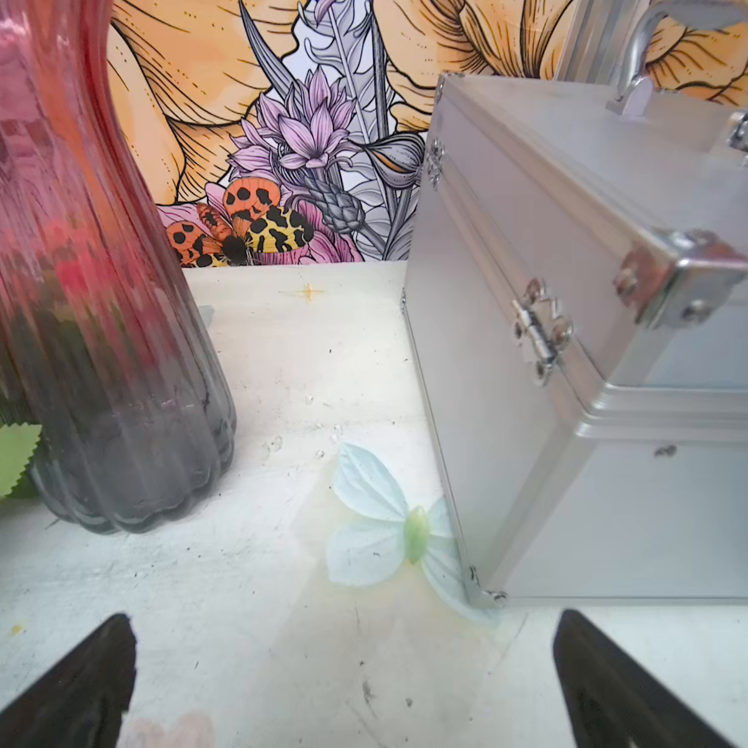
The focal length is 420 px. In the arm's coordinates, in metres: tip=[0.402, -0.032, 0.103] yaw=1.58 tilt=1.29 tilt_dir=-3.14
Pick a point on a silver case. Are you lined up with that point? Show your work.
Silver case: at (721, 450)
Going straight down, the gripper lands at: (336, 734)
Error right in the image ≈ 0.111 m
Error up in the image ≈ 0.046 m
Image right, in the arm's axes = (cos(yaw), sin(yaw)) = (cos(1.58), sin(1.58)) = (-0.009, 1.000)
Image up, in the arm's axes = (-sin(yaw), cos(yaw)) = (-1.000, -0.009)
Move = error right × image right + error up × image up = 0.111 × (-0.009, 1.000) + 0.046 × (-1.000, -0.009) = (-0.047, 0.111) m
New position = tip + move = (0.402, -0.032) + (-0.047, 0.111) = (0.355, 0.079) m
Distance to move = √((-0.047)² + 0.111²) = 0.121 m
Lined up (within 0.02 m)? 0.121 ≥ 0.02, so no
